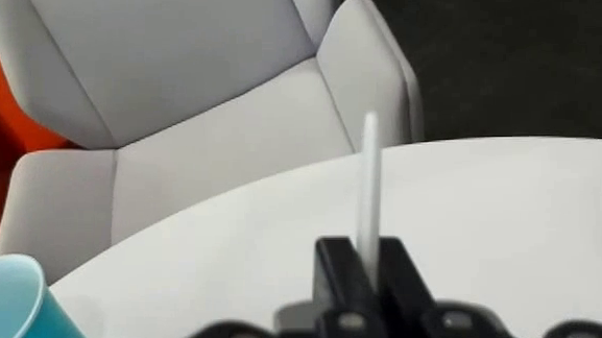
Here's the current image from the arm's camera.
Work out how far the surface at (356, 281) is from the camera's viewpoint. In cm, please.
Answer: 15
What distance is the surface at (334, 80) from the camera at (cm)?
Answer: 117
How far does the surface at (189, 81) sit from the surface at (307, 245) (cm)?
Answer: 82
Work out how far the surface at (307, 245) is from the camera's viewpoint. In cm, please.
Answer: 56
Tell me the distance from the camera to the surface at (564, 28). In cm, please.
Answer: 185
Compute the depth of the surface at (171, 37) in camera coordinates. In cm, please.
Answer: 129
